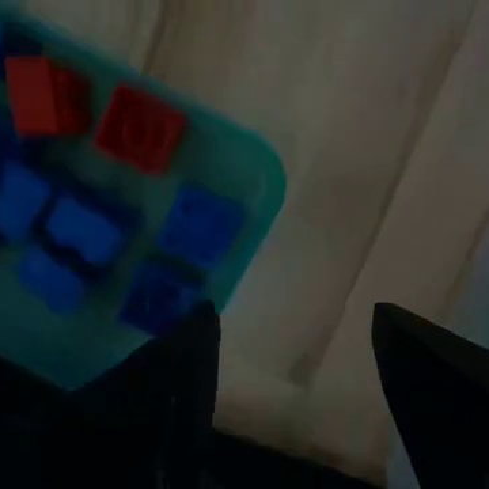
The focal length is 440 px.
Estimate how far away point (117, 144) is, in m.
0.20
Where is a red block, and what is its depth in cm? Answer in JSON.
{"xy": [141, 129], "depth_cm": 20.2}
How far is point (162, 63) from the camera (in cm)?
21.3
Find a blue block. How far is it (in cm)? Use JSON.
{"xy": [205, 216], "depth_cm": 20.6}
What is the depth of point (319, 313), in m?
0.23
